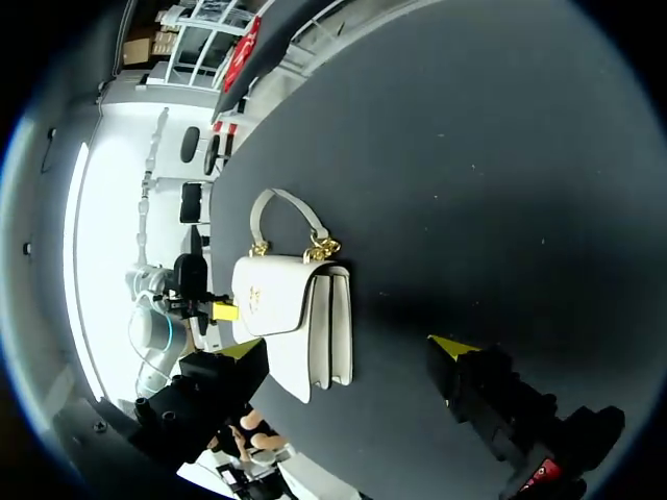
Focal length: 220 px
Which one's further back, pixel x=374, y=267 or pixel x=173, y=232? pixel x=173, y=232
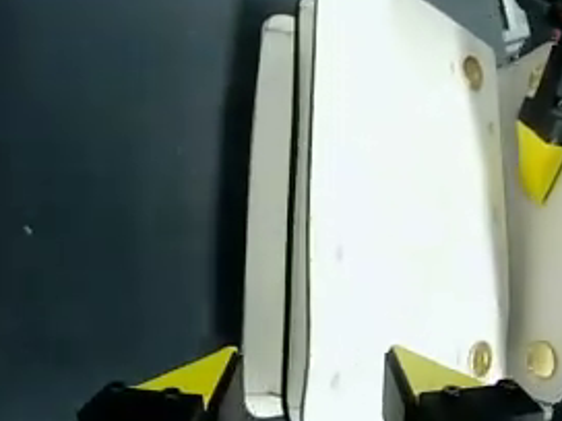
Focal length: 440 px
Which one's further back, pixel x=13, y=31 or pixel x=282, y=60? pixel x=282, y=60
